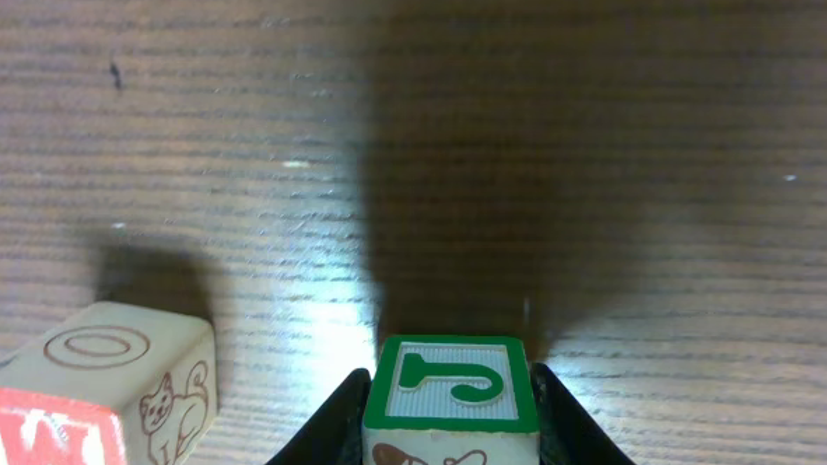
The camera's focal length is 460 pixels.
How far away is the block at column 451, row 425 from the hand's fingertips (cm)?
Approximately 2.2 centimeters.
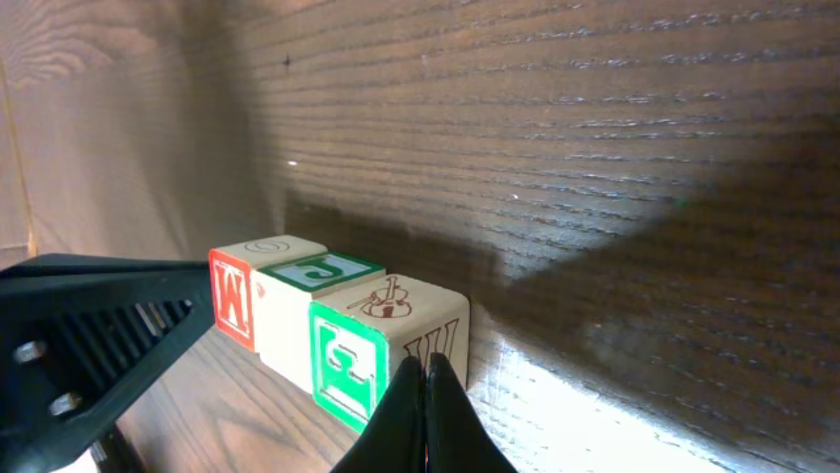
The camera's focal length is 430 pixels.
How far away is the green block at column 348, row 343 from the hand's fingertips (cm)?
Approximately 1.9 centimeters.
